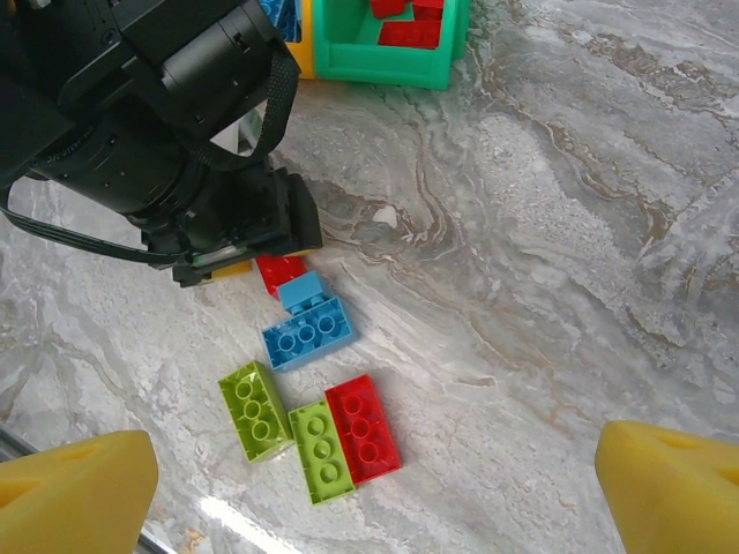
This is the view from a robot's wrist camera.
### From where this photo was taken, how far away is the light blue brick at x=303, y=289?
a) 67.0 centimetres
b) 16.2 centimetres
c) 32.9 centimetres
c

### I want to know how far the spot at pixel x=452, y=179 is from the spot at pixel x=120, y=118.
a) 15.4 centimetres
b) 24.8 centimetres
c) 65.0 centimetres
d) 40.2 centimetres
b

### depth of the spot at pixel x=602, y=44
a) 156.0 centimetres
b) 77.2 centimetres
c) 38.2 centimetres
c

### Do you think the spot at pixel x=356, y=396 or the spot at pixel x=143, y=458 is closer to the camera?
a) the spot at pixel x=356, y=396
b) the spot at pixel x=143, y=458
b

### how far away is the spot at pixel x=383, y=81 from the camera in this shot
a) 38.6 centimetres
b) 22.0 centimetres
c) 12.6 centimetres
a

### which one closer to camera, the spot at pixel x=356, y=346 or the spot at pixel x=120, y=118?
a) the spot at pixel x=356, y=346
b) the spot at pixel x=120, y=118
b

